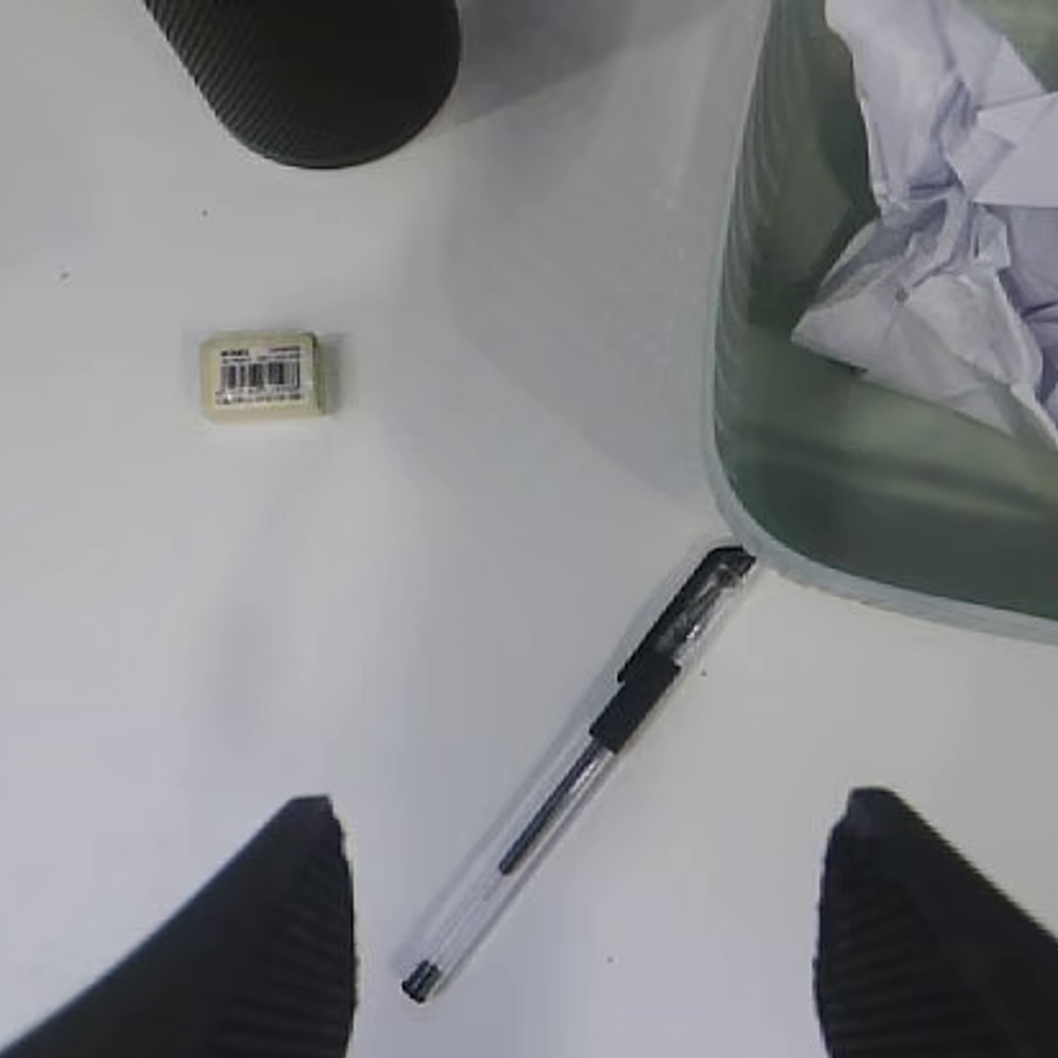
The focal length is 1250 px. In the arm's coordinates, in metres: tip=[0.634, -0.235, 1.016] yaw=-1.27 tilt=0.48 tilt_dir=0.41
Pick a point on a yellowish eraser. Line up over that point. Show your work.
Yellowish eraser: at (257, 372)
Going straight down, the gripper lands at: (608, 700)
Error right in the picture ~ -0.098 m
Error up in the picture ~ 0.092 m
Picture right, in the arm's axes = (cos(yaw), sin(yaw)) = (cos(-1.27), sin(-1.27)) = (0.296, -0.955)
Picture up, in the arm's axes = (-sin(yaw), cos(yaw)) = (0.955, 0.296)
Move = error right * picture right + error up * picture up = -0.098 * (0.296, -0.955) + 0.092 * (0.955, 0.296) = (0.059, 0.121) m
Target = tip + move = (0.634, -0.235) + (0.059, 0.121) = (0.693, -0.114) m
Length of the move = sqrt(0.059**2 + 0.121**2) = 0.135 m
Lined up before the move (within 0.02 m)? 0.135 >= 0.02, so no
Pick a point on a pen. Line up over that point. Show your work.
Pen: at (541, 818)
Going straight down, the gripper lands at: (608, 700)
Error right in the picture ~ -0.018 m
Error up in the picture ~ -0.032 m
Picture right, in the arm's axes = (cos(yaw), sin(yaw)) = (cos(-1.27), sin(-1.27)) = (0.296, -0.955)
Picture up, in the arm's axes = (-sin(yaw), cos(yaw)) = (0.955, 0.296)
Move = error right * picture right + error up * picture up = -0.018 * (0.296, -0.955) + (-0.032) * (0.955, 0.296) = (-0.036, 0.008) m
Target = tip + move = (0.634, -0.235) + (-0.036, 0.008) = (0.598, -0.227) m
Length of the move = sqrt((-0.036)**2 + 0.008**2) = 0.037 m
Lined up before the move (within 0.02 m)? 0.037 >= 0.02, so no
